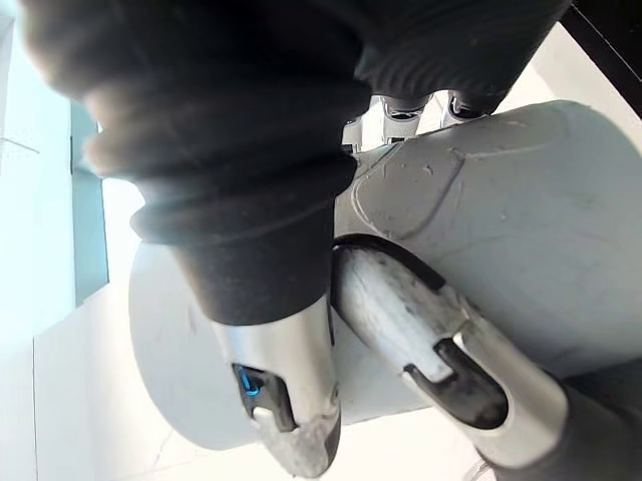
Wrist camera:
i need the depth for the spot at (x=385, y=73)
Use centimetres. Roughly is fine. 7
If you measured straight from the spot at (x=394, y=314) to the spot at (x=636, y=290) with a ruler, what would you get, in centimetres? Roughly is fine. 6
Need depth of the spot at (x=459, y=346) from the camera. Use centimetres. Roughly is fine. 6
